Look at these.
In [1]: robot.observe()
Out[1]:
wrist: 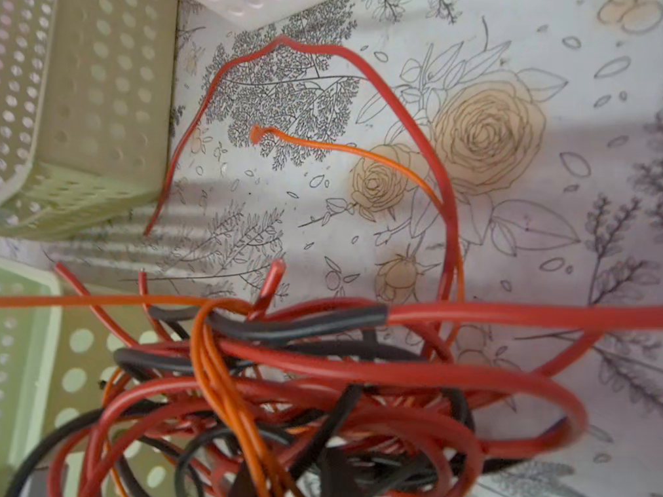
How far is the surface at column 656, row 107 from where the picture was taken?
12.6 centimeters
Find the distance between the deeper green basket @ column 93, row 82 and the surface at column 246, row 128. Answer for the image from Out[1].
9.7 centimeters
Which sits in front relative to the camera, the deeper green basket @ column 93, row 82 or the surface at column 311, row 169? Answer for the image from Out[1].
The surface at column 311, row 169
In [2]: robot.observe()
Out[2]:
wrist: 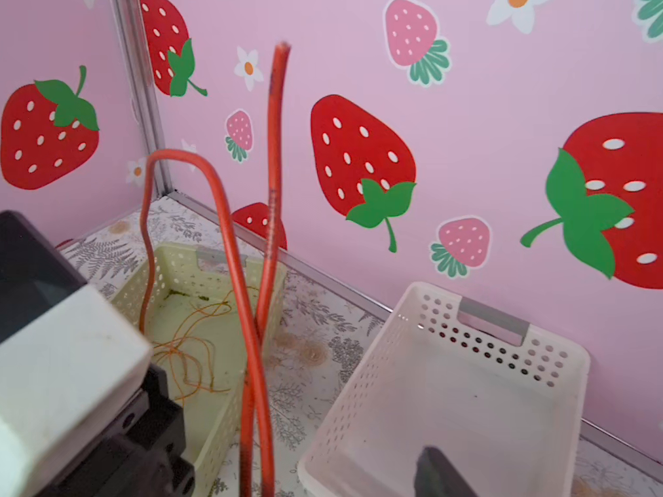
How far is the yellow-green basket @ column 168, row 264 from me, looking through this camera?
65.7 centimeters
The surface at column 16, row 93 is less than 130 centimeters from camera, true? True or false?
True
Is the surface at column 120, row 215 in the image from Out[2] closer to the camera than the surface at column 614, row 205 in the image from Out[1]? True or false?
False
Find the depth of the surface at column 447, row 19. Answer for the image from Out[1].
17.0 centimeters
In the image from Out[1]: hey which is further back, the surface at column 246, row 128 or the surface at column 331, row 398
The surface at column 246, row 128
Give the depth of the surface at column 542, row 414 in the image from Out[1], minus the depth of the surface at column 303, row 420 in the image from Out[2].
-40.1 centimeters
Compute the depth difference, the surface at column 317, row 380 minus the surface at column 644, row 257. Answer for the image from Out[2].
12.3 centimeters
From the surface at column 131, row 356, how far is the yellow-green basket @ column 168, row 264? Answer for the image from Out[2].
60.0 centimeters
